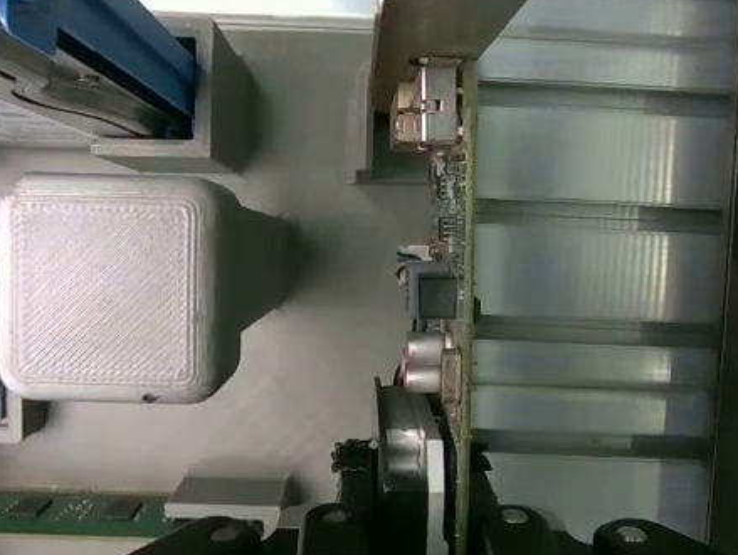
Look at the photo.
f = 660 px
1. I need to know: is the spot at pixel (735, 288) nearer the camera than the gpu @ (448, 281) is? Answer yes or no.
no
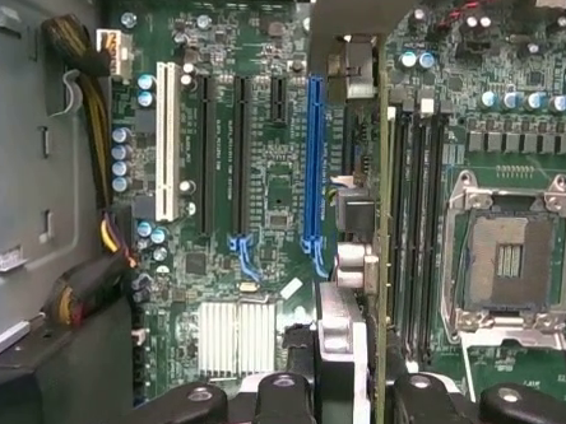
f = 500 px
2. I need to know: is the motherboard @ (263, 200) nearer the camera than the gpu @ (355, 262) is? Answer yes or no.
no
